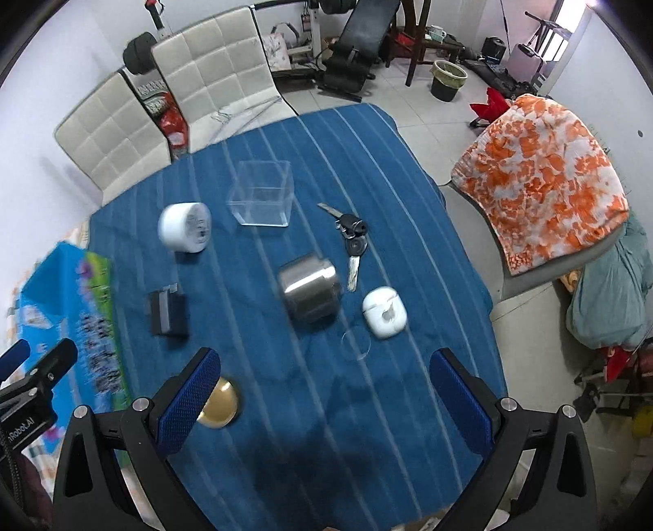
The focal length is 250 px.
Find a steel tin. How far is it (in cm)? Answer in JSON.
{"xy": [310, 288], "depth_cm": 24.5}
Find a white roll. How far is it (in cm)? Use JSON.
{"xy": [186, 229], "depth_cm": 27.3}
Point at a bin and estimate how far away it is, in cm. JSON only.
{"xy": [449, 80], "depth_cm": 110.7}
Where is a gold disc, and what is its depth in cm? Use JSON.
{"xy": [218, 402], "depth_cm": 25.5}
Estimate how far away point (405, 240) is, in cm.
31.2
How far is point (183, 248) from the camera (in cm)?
29.1
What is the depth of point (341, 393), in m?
0.270
